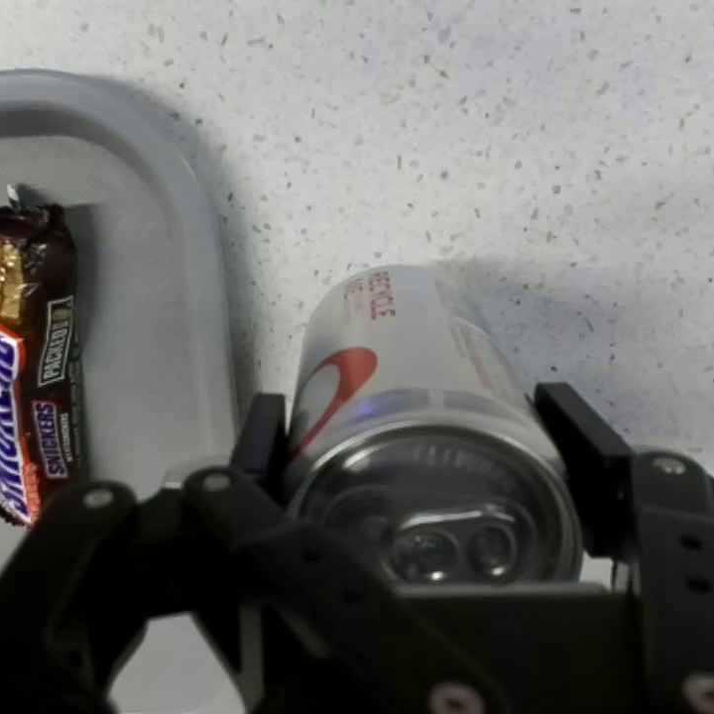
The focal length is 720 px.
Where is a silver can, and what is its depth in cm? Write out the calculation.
Location: (424, 469)
Edge pixels: (292, 424), (539, 424)
Size in the image = 539 - 292 = 247 px
Real size: about 4.9 cm
Distance = focal length * real size / size in the image = 720 * 4.9 / 247 = 14.3 cm
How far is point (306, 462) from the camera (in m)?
0.14
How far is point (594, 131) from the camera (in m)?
0.22
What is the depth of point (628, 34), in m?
0.21
